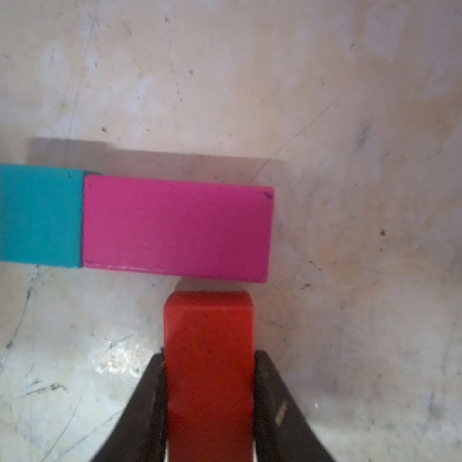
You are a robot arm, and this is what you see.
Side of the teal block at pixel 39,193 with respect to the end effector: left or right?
Left.
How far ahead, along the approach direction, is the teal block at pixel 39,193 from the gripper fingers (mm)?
Around 16mm forward.
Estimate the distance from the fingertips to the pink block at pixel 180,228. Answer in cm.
Looks like 5.3cm.
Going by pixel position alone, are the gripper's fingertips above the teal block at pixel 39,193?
No.
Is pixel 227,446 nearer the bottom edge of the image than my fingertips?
Yes.
